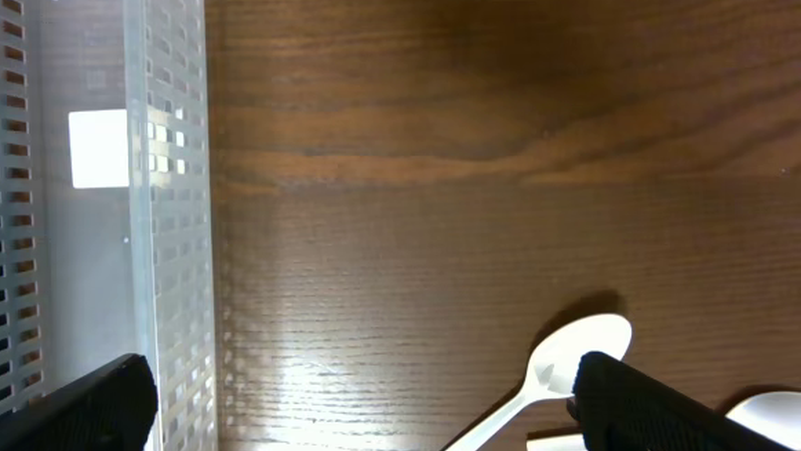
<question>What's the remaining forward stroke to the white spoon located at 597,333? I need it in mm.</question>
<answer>Roughly 124 millimetres</answer>
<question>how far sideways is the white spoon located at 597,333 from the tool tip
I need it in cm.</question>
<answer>13.0 centimetres to the right</answer>
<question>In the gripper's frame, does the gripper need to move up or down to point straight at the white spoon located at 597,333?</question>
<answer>Down</answer>
